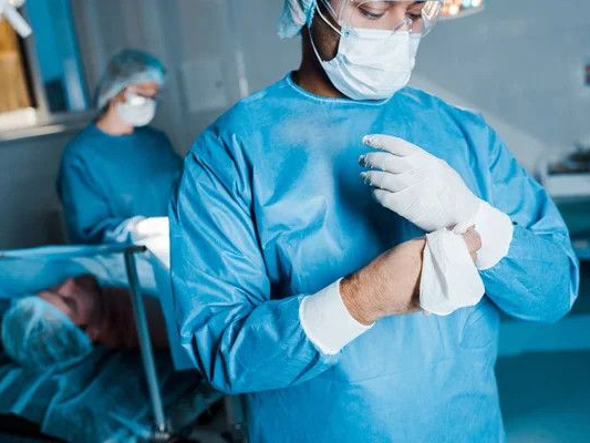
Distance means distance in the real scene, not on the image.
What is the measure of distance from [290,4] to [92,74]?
3142 mm

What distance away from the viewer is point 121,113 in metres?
2.64

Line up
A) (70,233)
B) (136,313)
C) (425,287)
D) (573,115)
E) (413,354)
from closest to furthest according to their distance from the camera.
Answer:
(425,287) < (413,354) < (136,313) < (70,233) < (573,115)

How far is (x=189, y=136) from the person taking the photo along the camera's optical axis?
3.62 metres

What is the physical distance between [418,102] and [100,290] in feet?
4.77

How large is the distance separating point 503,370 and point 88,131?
1.99 meters

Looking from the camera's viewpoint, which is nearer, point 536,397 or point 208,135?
point 208,135

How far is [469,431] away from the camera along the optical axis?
1018 mm

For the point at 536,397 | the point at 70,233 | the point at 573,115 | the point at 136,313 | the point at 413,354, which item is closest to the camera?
the point at 413,354

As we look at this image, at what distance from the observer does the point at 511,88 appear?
332 cm

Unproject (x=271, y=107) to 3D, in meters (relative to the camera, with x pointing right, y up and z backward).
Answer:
(-0.04, 0.19, -1.03)

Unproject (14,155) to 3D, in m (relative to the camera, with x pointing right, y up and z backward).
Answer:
(-1.55, 0.36, -3.32)

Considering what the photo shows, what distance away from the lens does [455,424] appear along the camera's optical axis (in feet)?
3.27

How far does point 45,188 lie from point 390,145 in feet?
10.3

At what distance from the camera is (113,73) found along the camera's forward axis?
2.63 metres

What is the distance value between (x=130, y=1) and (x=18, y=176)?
1191 mm

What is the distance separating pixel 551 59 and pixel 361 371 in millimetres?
2850

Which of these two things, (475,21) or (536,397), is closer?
(536,397)

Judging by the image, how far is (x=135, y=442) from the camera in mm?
1846

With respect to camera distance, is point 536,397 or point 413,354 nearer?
point 413,354

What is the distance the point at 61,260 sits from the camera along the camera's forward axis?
6.91 feet

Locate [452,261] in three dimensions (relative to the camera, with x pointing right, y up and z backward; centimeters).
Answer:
(20, -5, -78)

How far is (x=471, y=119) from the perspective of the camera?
3.57ft
